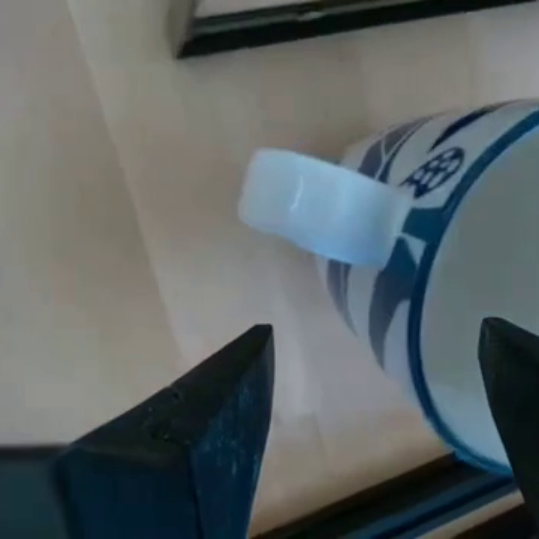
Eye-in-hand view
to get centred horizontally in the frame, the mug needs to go left.
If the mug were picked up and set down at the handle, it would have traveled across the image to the left.
